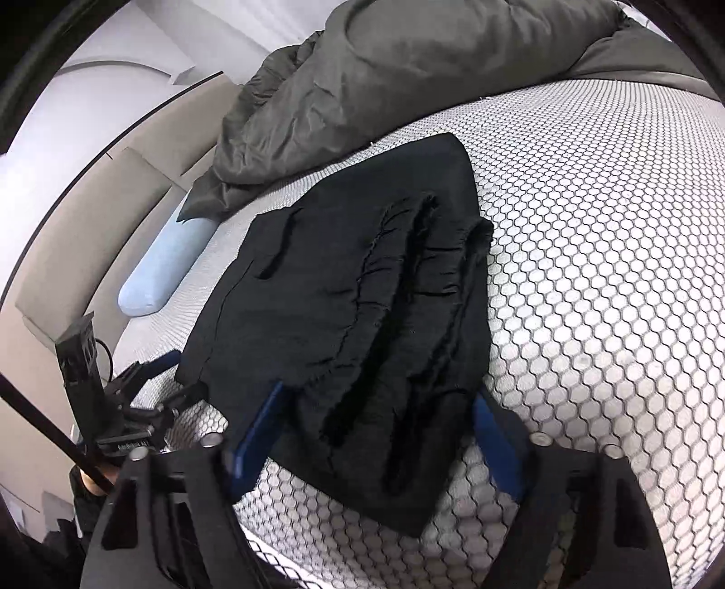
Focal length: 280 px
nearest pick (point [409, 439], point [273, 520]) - point [409, 439]
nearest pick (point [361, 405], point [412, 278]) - point [361, 405]
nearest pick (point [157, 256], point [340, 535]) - point [340, 535]
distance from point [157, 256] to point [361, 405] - 85.7 cm
